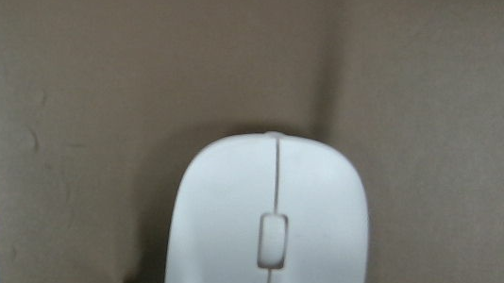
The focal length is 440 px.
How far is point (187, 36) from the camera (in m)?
0.12
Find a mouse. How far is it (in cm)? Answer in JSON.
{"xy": [268, 252], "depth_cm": 12.0}
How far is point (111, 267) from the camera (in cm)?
14.6
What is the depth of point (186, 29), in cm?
12.3
